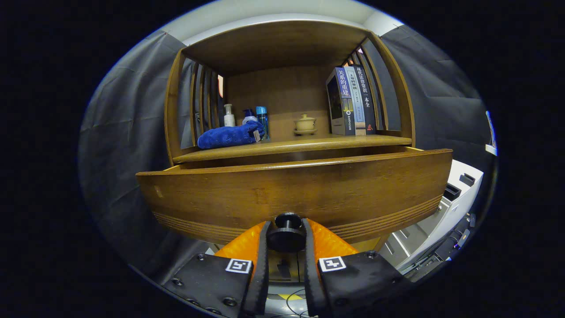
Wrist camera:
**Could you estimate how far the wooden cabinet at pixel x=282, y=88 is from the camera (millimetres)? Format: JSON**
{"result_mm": 548}

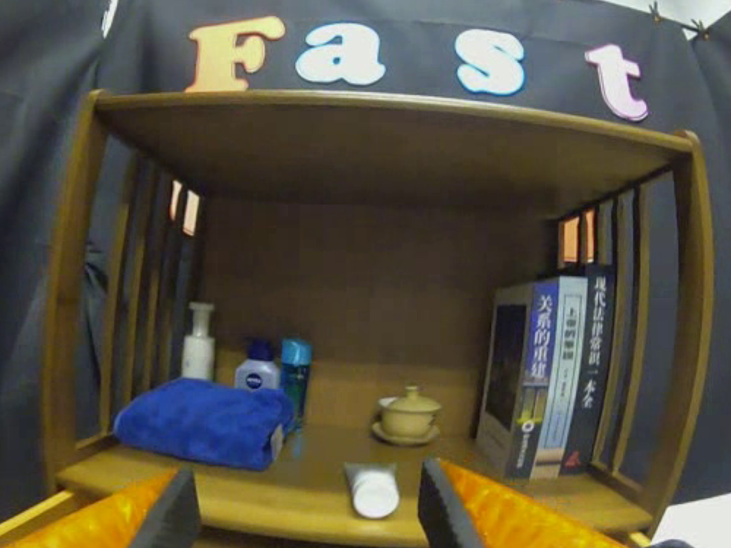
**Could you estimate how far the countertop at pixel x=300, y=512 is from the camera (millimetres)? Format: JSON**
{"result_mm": 374}

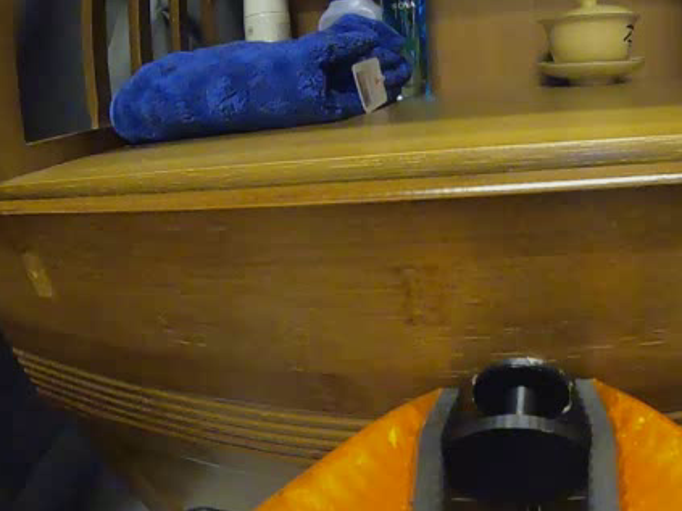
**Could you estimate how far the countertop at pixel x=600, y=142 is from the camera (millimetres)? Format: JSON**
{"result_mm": 135}

